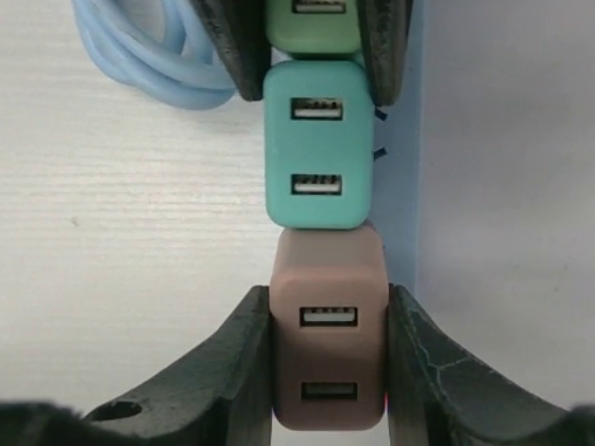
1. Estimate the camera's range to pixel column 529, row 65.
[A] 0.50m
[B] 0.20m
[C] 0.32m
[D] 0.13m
B
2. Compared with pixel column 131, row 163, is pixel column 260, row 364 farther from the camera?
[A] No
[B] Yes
A
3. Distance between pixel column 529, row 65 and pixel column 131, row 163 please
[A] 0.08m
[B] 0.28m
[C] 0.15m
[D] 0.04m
C
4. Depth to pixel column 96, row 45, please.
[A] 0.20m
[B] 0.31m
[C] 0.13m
A
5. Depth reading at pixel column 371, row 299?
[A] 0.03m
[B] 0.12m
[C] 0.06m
B
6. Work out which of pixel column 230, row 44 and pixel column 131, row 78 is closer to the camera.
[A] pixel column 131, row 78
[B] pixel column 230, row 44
B
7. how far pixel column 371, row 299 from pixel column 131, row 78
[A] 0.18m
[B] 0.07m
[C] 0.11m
C
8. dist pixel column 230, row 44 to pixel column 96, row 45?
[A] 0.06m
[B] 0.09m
B
